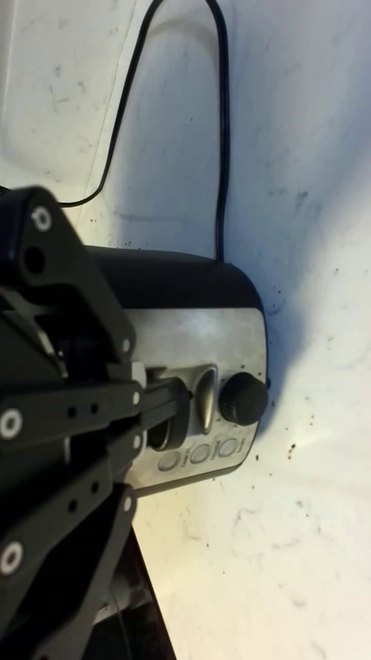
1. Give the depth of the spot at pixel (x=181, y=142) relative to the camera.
It's roughly 32.5 centimeters from the lens.
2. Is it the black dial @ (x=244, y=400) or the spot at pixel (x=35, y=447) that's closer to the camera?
The spot at pixel (x=35, y=447) is nearer the lens.
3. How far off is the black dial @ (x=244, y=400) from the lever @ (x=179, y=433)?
Approximately 3.9 centimeters.
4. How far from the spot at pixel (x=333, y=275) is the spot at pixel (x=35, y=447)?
~17.7 centimeters
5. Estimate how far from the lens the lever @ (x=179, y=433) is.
I'd estimate 19.0 centimeters.
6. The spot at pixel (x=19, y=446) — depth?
It's about 7.1 centimeters away.
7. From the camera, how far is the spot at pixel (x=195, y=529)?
It's roughly 31.4 centimeters from the lens.
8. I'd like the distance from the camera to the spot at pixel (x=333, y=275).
It's about 20.7 centimeters away.
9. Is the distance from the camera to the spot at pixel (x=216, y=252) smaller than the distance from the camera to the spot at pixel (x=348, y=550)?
no
